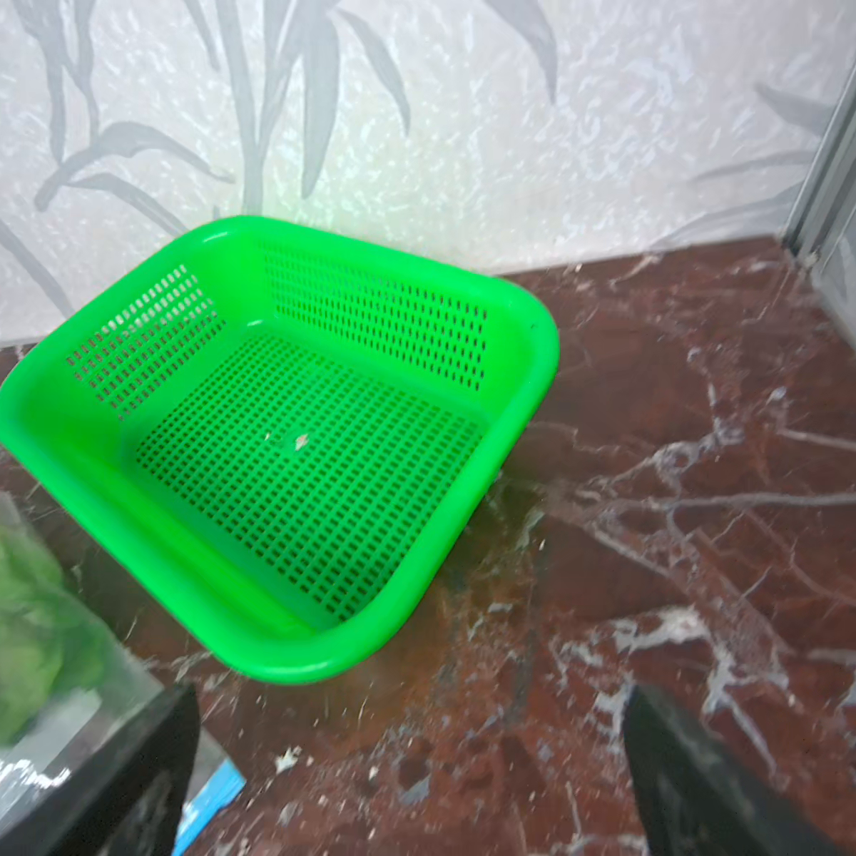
Horizontal alignment with the green basket at [274, 411] requires moving which way, left or right?
=> left
How far away along the pointing direction is the green basket at [274, 411] from the gripper fingertips (cm)? Digits only.
=> 32.5
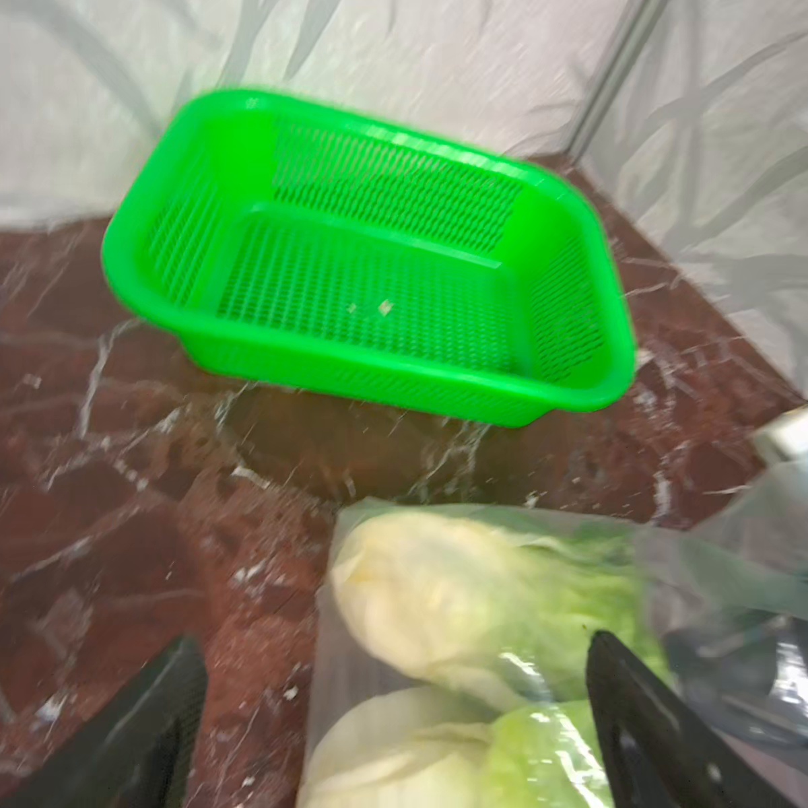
Horizontal alignment with the green basket at [347, 256] requires moving which way, left or right?
=> left
How far away along the pointing direction is the green basket at [347, 256] from the gripper fingertips (cm)? Digits only.
=> 40.8
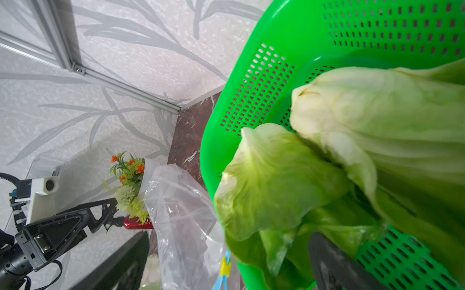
Horizontal alignment with the green basket at [310, 37] requires moving which way, left or right?
=> right
How far away along the pointing direction is the green basket at [310, 37] from the gripper fingertips (cm)? Digits only.
=> 19.6
